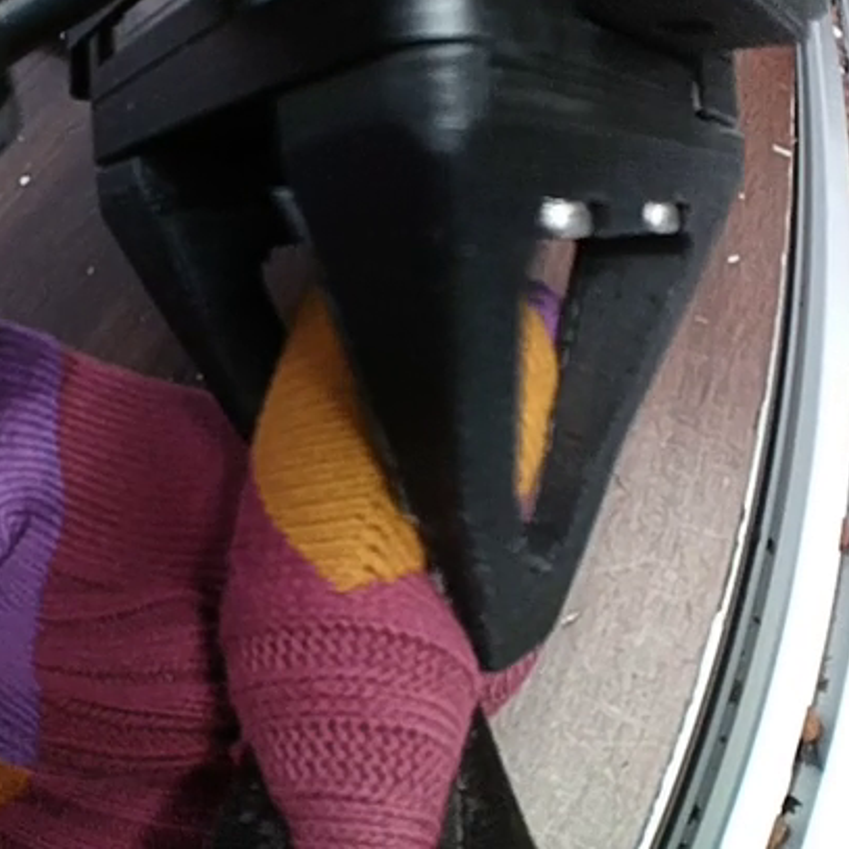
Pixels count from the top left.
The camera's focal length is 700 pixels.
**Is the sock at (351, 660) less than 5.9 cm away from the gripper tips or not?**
yep

